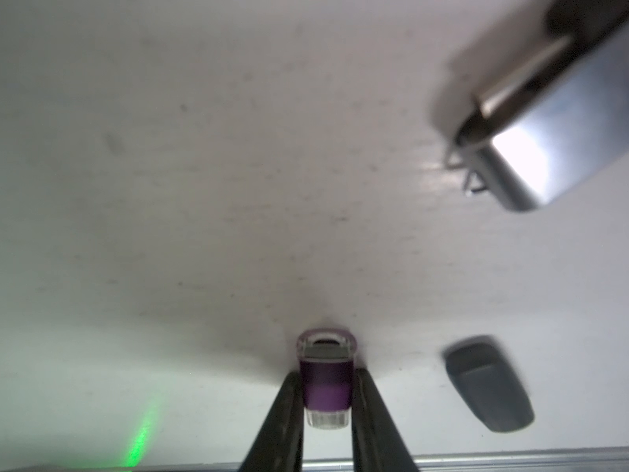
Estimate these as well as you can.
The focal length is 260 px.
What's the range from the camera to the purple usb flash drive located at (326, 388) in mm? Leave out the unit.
84
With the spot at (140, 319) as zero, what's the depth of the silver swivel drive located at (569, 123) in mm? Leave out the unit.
-45
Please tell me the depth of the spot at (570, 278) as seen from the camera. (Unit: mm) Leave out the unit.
62
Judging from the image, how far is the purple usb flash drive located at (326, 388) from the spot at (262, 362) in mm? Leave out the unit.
23
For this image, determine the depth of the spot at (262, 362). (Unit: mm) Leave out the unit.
89
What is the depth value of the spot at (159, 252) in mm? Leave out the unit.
63
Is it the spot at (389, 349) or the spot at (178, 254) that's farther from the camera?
spot at (389, 349)
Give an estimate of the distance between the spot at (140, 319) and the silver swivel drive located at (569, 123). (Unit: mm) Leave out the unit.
101
